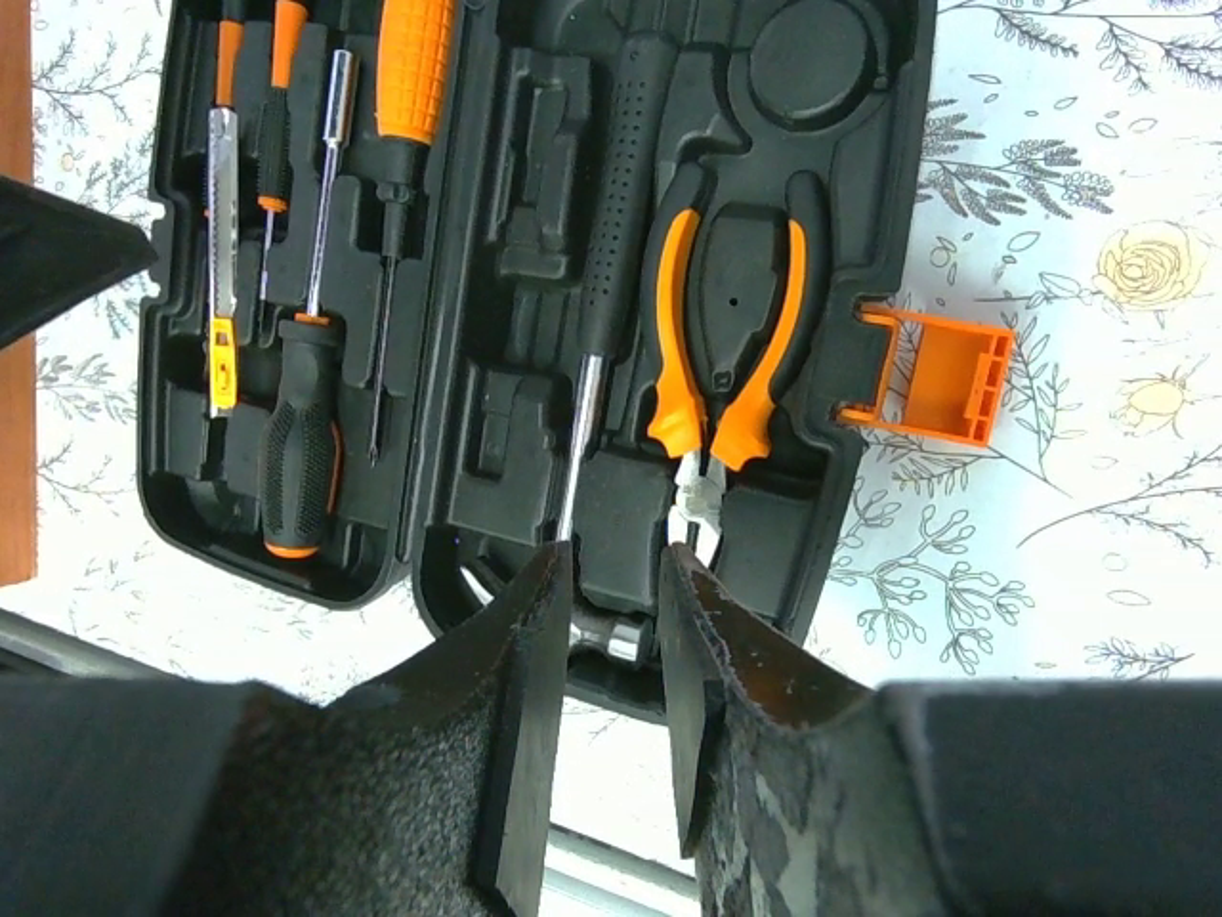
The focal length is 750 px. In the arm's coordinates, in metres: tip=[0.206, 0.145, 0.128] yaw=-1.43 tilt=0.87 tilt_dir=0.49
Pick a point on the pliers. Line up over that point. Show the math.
Pliers: at (739, 440)
Spot straight below the gripper: (733, 505)
Error right in the picture: about 0.002 m
Error up in the picture: about 0.021 m
Picture right, in the arm's axes = (cos(yaw), sin(yaw)) = (cos(-1.43), sin(-1.43)) = (0.140, -0.990)
Picture up, in the arm's axes = (-sin(yaw), cos(yaw)) = (0.990, 0.140)
Move = error right * picture right + error up * picture up = 0.002 * (0.140, -0.990) + 0.021 * (0.990, 0.140) = (0.021, 0.001) m
Goal = tip + move = (0.206, 0.145) + (0.021, 0.001) = (0.227, 0.146) m
Length of the move = sqrt(0.021^2 + 0.001^2) = 0.021 m
Lined up already (within 0.02 m)? 0.021 >= 0.02, so no
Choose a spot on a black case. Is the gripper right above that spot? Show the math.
Black case: at (783, 86)
Spot straight below the gripper: (733, 505)
Error right in the picture: about 0.014 m
Error up in the picture: about 0.129 m
Picture right, in the arm's axes = (cos(yaw), sin(yaw)) = (cos(-1.43), sin(-1.43)) = (0.140, -0.990)
Picture up, in the arm's axes = (-sin(yaw), cos(yaw)) = (0.990, 0.140)
Move = error right * picture right + error up * picture up = 0.014 * (0.140, -0.990) + 0.129 * (0.990, 0.140) = (0.130, 0.004) m
Goal = tip + move = (0.206, 0.145) + (0.130, 0.004) = (0.336, 0.149) m
Length of the move = sqrt(0.130^2 + 0.004^2) = 0.130 m
Lined up (within 0.02 m)? 0.130 >= 0.02, so no
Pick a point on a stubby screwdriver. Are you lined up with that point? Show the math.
Stubby screwdriver: at (298, 449)
Spot straight below the gripper: (733, 505)
Error right in the picture: about -0.170 m
Error up in the picture: about 0.016 m
Picture right, in the arm's axes = (cos(yaw), sin(yaw)) = (cos(-1.43), sin(-1.43)) = (0.140, -0.990)
Picture up, in the arm's axes = (-sin(yaw), cos(yaw)) = (0.990, 0.140)
Move = error right * picture right + error up * picture up = -0.170 * (0.140, -0.990) + 0.016 * (0.990, 0.140) = (-0.008, 0.171) m
Goal = tip + move = (0.206, 0.145) + (-0.008, 0.171) = (0.198, 0.316) m
Length of the move = sqrt((-0.008)^2 + 0.171^2) = 0.171 m
Lined up (within 0.02 m)? 0.171 >= 0.02, so no
